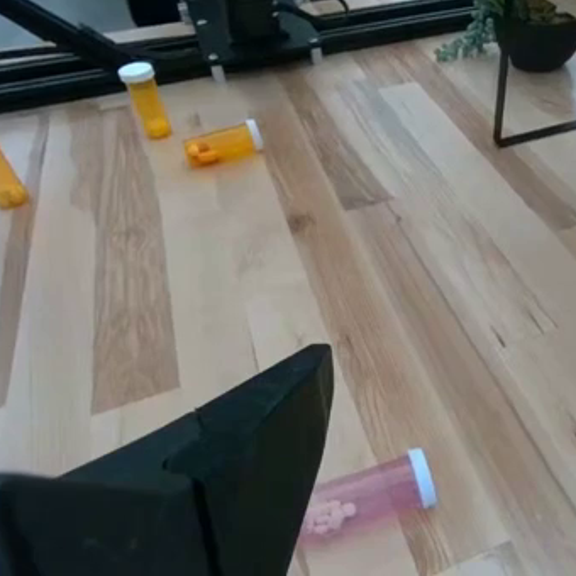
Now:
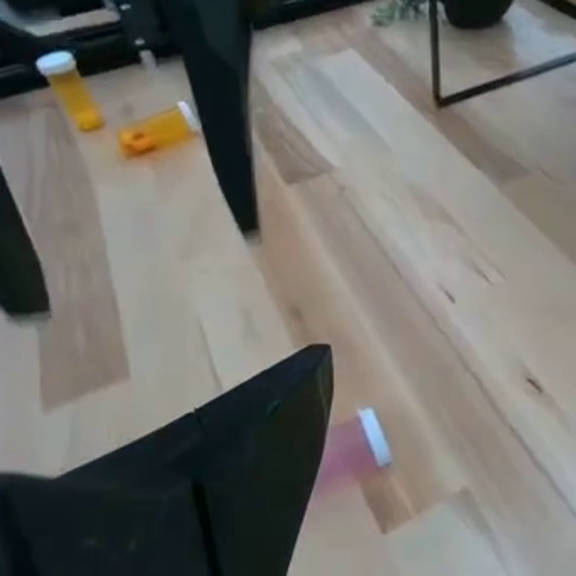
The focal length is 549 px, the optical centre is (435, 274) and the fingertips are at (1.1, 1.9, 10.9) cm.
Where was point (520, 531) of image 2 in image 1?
out of view
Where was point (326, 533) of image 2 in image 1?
[366, 572]
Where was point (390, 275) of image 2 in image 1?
[442, 311]
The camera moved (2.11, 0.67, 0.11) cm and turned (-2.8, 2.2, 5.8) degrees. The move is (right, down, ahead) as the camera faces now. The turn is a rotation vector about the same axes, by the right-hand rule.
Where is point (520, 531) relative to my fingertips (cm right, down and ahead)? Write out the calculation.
Same point in image 1: out of view, so can't triangulate
Depth ≈ 23.8 cm
Right of the camera = (x − centre x) × depth / focal length = (520 − 435) × 23.8 / 549 = 3.7 cm
Down from the camera = (y − centre y) × depth / focal length = (531 − 274) × 23.8 / 549 = 11.1 cm
Offset = (right, down, depth) − fingertips = (3.7, 11.1, 23.8) − (1.1, 1.9, 10.9) = (2.6, 9.2, 12.9) cm
If I closed now, would that point be between the fingertips? no
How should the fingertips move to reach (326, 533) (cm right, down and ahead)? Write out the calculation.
Same point in image 1: (366, 572)
Lens distortion: small
With the camera's turn undone = (366, 572) rotated by (2.8, -2.2, -5.8) degrees = (375, 546)
Parallax in x = 375 − 326 = 49 px
Pixels from centre = 375 − 435 = -60 px
Depth = (focal length × move right − pixels from centre × move ahead) / parallax = (549 × 2.11 − (-60) × 0.11) / 49 = (1158.39 − (-6.6)) / 49 = 1164.99 / 49 = 23.8 cm
Right of the camera = (x − centre x) × depth / focal length = (326 − 435) × 23.8 / 549 = -4.7 cm
Down from the camera = (y − centre y) × depth / focal length = (533 − 274) × 23.8 / 549 = 11.2 cm
Offset = (right, down, depth) − fingertips = (-4.7, 11.2, 23.8) − (1.1, 1.9, 10.9) = (-5.8, 9.3, 12.9) cm
If I closed now, would that point be between the fingertips? no
